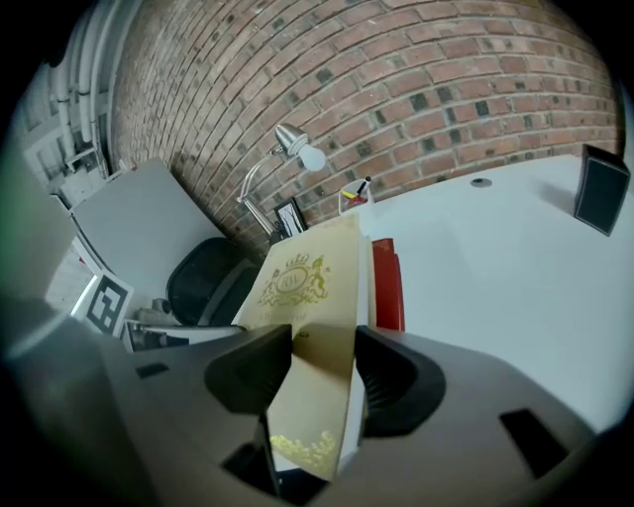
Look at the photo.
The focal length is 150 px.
Input: Seen from the camera, which is farther off, the cream book seen at (309, 296) or the red book seen at (387, 288)?
Output: That's the red book.
Input: Seen from the camera, which is farther off, the spot at (332, 182) or the spot at (308, 132)?
Output: That's the spot at (332, 182).
Input: Seen from the camera, which is farther off, the spot at (443, 309) or the spot at (253, 152)?
Output: That's the spot at (253, 152).
Input: Seen from the camera, which is farther off, the spot at (444, 316) or the spot at (222, 205)?
Output: That's the spot at (222, 205).
Input: How far is the spot at (289, 180) from where the picture was taken in inches?
Output: Somewhere near 19.4 inches.
Input: How far is the cream book seen at (309, 296) from the red book seen at (387, 288) in inches?
Output: It's about 4.3 inches.
